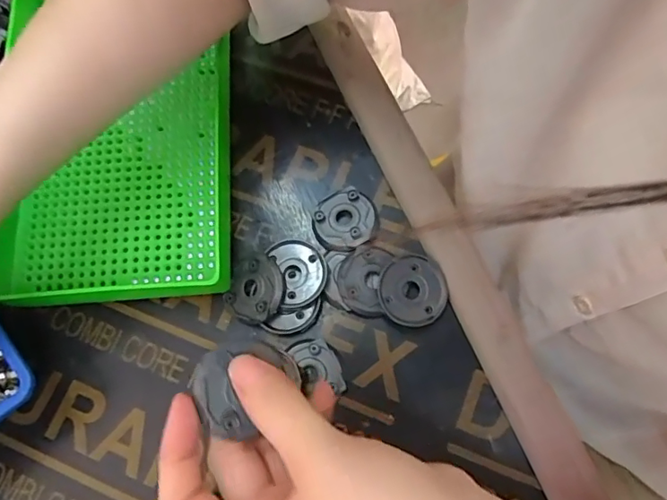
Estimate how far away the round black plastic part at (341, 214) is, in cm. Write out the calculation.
Edge pixels: (315, 236), (375, 206)
Real span: about 4.3 cm
Apparent span = sqrt((375 - 315)^2 + (236 - 206)^2) = 67 px
Focal length: about 520 px
Depth = focal length * real span / apparent span = 520 * 4.3 / 67 = 33.4 cm
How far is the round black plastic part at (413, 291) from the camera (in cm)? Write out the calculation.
Edge pixels: (413, 255), (413, 327)
Real span: about 4.4 cm
Apparent span = 327 - 255 = 72 px
Depth = focal length * real span / apparent span = 520 * 4.4 / 72 = 31.8 cm
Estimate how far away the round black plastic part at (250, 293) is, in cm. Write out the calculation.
Edge pixels: (257, 254), (257, 325)
Real span: about 4.3 cm
Apparent span = 325 - 254 = 71 px
Depth = focal length * real span / apparent span = 520 * 4.3 / 71 = 31.5 cm
